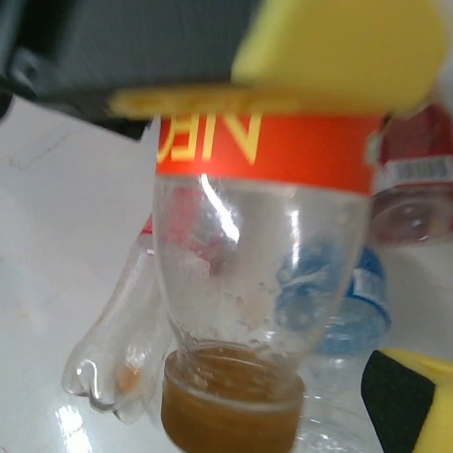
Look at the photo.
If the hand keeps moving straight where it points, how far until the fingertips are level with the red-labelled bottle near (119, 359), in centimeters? 14.6 centimeters.
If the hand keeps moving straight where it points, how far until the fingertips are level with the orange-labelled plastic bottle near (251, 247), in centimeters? 0.7 centimeters.
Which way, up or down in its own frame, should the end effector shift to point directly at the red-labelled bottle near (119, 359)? Down.
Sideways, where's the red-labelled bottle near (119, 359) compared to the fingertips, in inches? Left 1.7 inches.
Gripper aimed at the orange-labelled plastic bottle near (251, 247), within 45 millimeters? Yes.
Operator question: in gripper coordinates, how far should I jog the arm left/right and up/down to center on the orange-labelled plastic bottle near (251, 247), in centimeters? Right 1.7 centimeters / up 2.9 centimeters.
